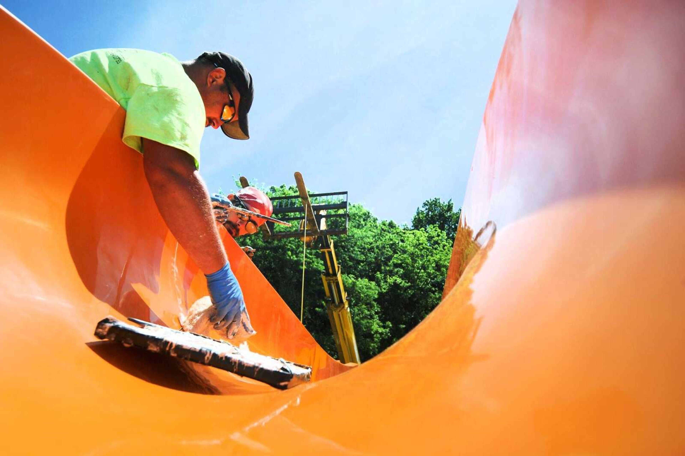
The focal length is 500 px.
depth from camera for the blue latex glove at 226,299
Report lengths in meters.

That's 1.288 meters.

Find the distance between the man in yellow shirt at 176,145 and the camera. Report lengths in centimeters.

About 109.4 centimeters from the camera.

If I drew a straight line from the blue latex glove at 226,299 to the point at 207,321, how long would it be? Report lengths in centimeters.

About 8.3 centimeters, straight-line.

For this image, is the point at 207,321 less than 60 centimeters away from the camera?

No

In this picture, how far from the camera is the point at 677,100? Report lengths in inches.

26.4 inches from the camera.

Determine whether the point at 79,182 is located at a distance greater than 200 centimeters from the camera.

No

